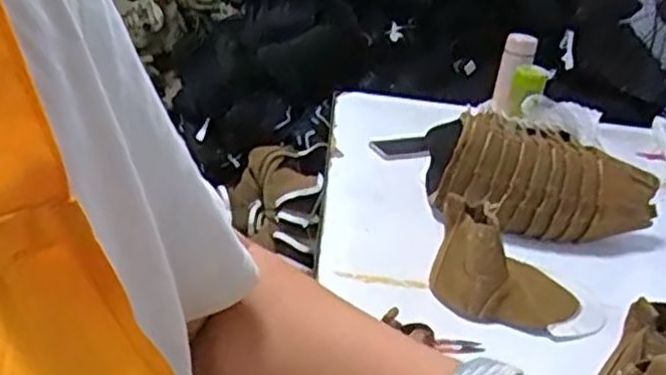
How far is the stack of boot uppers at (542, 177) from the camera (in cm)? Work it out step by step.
Endpoints: (430, 153), (656, 215)
True size ≈ 39.9 cm
Size in the image = √((656 - 430)² + (215 - 153)²) = 234 px
Focal length ≈ 730 px
Distance = focal length × true size / size in the image = 730 × 39.9 / 234 = 124.5 cm
